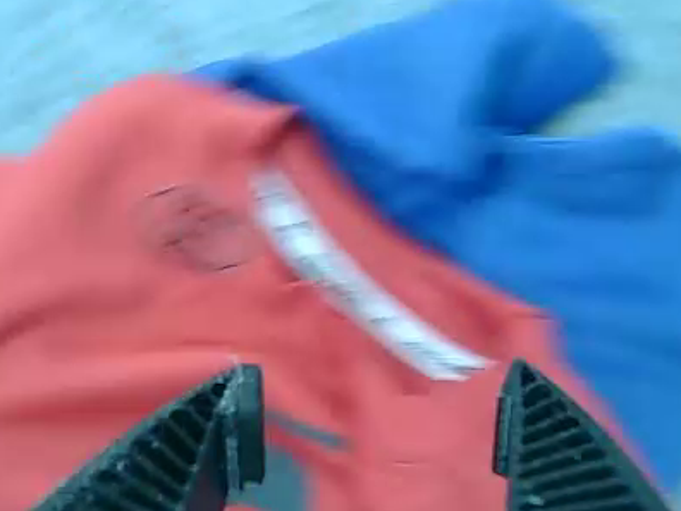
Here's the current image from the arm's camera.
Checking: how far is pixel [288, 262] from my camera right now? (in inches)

Around 9.4 inches.

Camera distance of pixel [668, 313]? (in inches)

Around 10.0 inches.

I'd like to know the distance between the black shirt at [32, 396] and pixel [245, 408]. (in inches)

No black shirt in this image.

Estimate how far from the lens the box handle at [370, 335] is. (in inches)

Box handle not visible.

